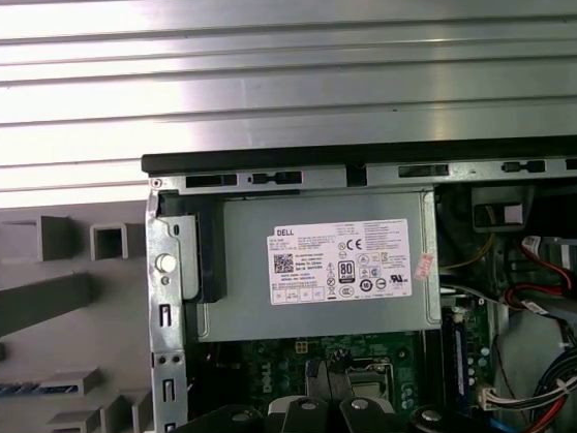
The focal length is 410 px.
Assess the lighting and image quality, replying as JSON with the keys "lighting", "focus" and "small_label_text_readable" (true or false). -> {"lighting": "bright reflections on the ridged metal, with dark shadows inside the computer case", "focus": "slightly soft", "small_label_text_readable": false}
Give me the range from the camera to the spot at pixel (491, 164). -> 0.214 m.
Measure the straight-line distance from the point at (23, 389) to the spot at pixel (491, 164). -> 0.408 m.
Distance of the spot at pixel (209, 366) from the lens? -> 0.279 m.
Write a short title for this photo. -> Gripper above an open Dell computer
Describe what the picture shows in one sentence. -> A dark gripper reaches into an open desktop computer with a labelled Dell power supply, a green circuit board and bundles of coloured cables, beside a ridged metal surface and a grey tray with molded slots.
Tell me the distance from the camera to the point at (23, 389). -> 0.358 m.
